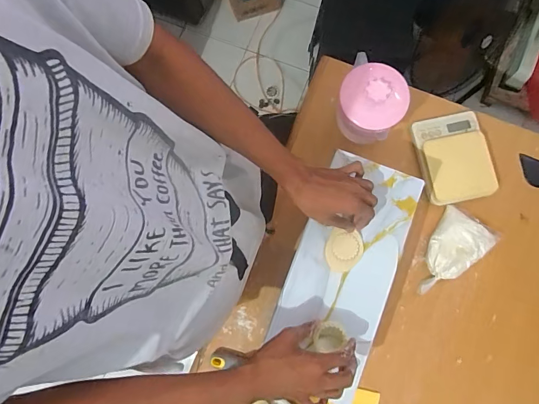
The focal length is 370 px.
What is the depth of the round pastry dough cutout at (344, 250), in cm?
60.3
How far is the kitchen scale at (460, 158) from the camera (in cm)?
75.7
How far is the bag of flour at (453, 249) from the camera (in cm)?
72.1
